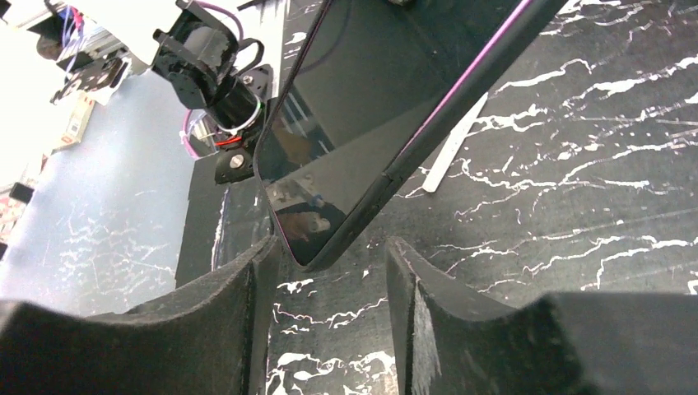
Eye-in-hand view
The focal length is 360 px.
distance, fingertips to the black phone case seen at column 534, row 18: 10.4 cm
